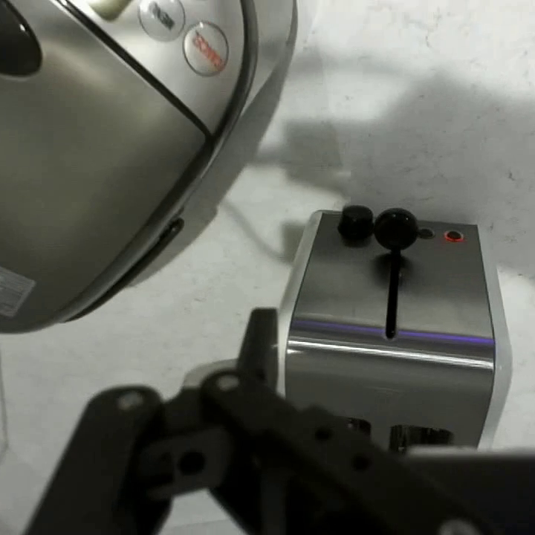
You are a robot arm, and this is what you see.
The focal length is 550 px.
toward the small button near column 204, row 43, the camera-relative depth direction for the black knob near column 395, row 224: closer
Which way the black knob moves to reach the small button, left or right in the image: left.
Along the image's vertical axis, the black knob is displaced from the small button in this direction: down.
